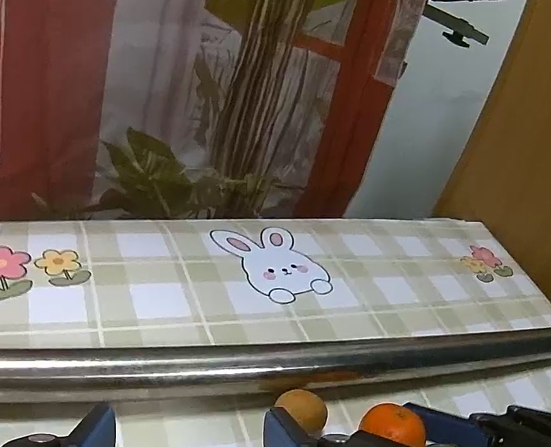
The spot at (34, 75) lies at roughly 44.4cm from the camera.
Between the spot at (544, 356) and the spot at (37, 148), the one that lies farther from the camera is the spot at (37, 148).
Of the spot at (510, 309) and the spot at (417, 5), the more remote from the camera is the spot at (417, 5).
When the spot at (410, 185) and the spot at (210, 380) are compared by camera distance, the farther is the spot at (410, 185).
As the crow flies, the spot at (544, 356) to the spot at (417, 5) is 47.4cm.
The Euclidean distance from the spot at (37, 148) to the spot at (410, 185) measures 81.8cm.
